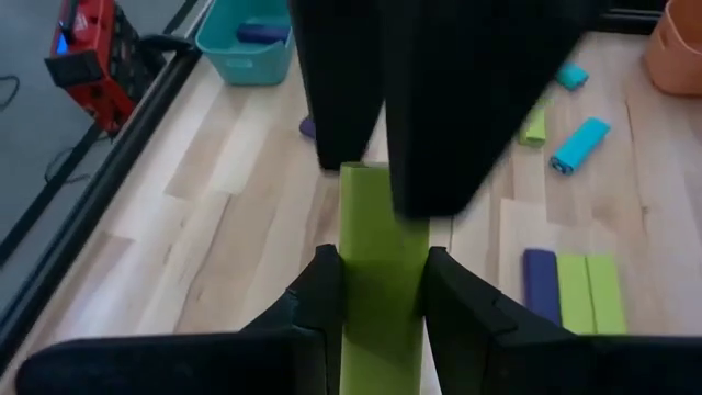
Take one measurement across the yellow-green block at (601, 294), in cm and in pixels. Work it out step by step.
True size ≈ 2.5 cm
Edges: (591, 296), (620, 292)
Size in the image = √((620 − 591)² + (296 − 292)²) = 29 px
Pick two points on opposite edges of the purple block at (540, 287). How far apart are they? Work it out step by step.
True size ≈ 2.7 cm
Edges: (525, 289), (557, 286)
Size in the image = √((557 − 525)² + (289 − 286)²) = 32 px
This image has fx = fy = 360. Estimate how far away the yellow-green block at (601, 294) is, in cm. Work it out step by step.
Distance from the camera = focal length × true size / size in the image = 360 × 2.5 / 29 = 31.0 cm
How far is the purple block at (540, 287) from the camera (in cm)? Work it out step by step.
Distance from the camera = focal length × true size / size in the image = 360 × 2.7 / 32 = 30.4 cm
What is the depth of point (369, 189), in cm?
9.2
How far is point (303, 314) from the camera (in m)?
0.066
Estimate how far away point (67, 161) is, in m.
1.497
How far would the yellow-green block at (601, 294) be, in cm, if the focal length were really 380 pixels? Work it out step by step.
Distance from the camera = focal length × true size / size in the image = 380 × 2.5 / 29 = 32.8 cm
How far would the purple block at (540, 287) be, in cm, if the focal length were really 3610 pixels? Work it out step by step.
Distance from the camera = focal length × true size / size in the image = 3610 × 2.7 / 32 = 304.6 cm
